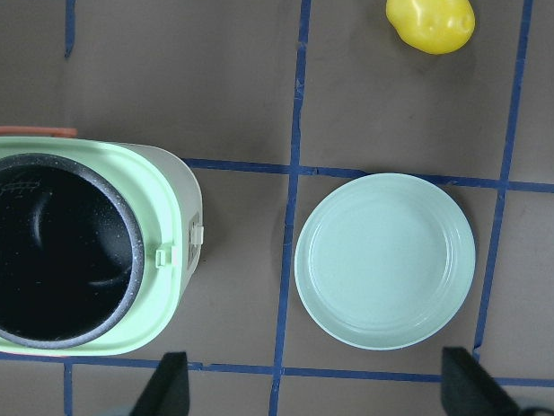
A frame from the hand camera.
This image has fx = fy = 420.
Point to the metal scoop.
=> No metal scoop in view
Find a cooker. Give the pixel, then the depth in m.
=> (83, 244), 0.419 metres
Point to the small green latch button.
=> (162, 257)
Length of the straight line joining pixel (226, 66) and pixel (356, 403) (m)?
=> ~0.425 metres
